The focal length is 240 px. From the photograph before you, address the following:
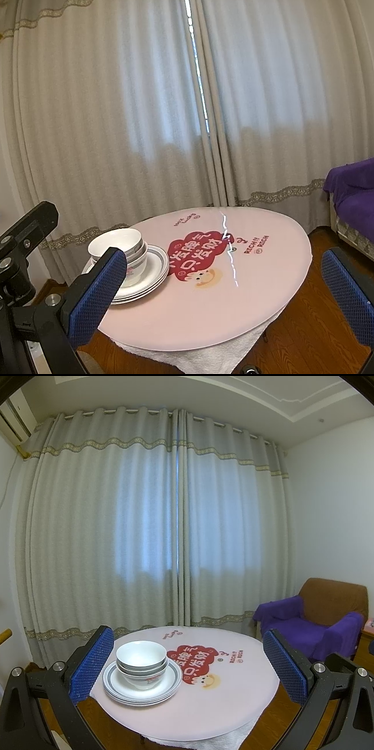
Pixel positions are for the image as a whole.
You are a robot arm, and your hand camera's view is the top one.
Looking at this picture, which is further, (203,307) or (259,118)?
(259,118)

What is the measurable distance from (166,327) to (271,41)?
1404 mm

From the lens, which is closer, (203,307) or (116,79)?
(203,307)

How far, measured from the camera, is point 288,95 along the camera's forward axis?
1189 millimetres

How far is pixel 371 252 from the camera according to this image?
0.907 meters

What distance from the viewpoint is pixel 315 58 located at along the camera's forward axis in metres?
1.146

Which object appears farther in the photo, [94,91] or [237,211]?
[94,91]

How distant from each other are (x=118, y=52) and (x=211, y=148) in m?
0.735

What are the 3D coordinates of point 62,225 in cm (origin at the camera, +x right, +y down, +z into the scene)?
(-76.5, 23.6, 128.6)

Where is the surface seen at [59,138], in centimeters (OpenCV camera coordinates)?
(-71.7, -26.0, 115.7)

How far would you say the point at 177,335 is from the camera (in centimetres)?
28.6

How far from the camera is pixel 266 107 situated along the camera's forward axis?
1193mm

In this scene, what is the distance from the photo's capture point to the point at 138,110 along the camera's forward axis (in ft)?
3.834

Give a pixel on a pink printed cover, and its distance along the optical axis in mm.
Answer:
(250, 297), 330 mm

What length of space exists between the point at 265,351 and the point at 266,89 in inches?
50.99

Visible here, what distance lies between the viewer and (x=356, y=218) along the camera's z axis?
102.0cm

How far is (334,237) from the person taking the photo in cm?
132.6

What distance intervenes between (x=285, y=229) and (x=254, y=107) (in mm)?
888
